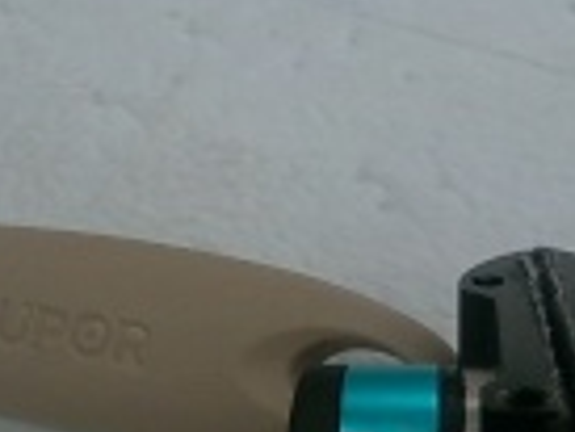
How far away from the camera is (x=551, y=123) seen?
0.137 meters

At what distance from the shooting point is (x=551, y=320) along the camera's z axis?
88 mm

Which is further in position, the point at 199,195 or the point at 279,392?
the point at 199,195

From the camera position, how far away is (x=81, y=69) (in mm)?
157

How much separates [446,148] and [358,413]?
0.064 metres

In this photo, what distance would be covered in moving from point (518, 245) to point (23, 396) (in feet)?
0.220

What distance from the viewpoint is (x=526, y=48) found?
0.480 feet

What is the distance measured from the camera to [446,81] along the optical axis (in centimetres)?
14.5

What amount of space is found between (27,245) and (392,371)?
0.140 feet

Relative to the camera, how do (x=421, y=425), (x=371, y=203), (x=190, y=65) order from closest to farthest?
(x=421, y=425), (x=371, y=203), (x=190, y=65)

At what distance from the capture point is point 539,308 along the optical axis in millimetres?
89

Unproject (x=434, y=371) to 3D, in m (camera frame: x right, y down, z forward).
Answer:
(0.014, 0.015, 0.084)

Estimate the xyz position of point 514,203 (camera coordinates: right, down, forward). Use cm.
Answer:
(3.3, -0.2, 13.0)

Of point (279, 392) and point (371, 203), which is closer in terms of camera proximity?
point (279, 392)

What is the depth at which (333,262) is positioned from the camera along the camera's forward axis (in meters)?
0.128

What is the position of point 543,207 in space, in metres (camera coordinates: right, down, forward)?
(0.037, -0.001, 0.128)

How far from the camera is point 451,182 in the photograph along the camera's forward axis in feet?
0.437

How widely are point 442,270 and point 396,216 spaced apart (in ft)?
0.038

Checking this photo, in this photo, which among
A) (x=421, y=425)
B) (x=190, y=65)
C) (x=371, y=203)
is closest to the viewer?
(x=421, y=425)

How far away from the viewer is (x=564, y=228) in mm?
126

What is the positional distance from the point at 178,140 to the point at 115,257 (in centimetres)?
4.8

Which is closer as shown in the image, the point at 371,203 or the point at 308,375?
the point at 308,375

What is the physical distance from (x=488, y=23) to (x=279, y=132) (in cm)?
4.0
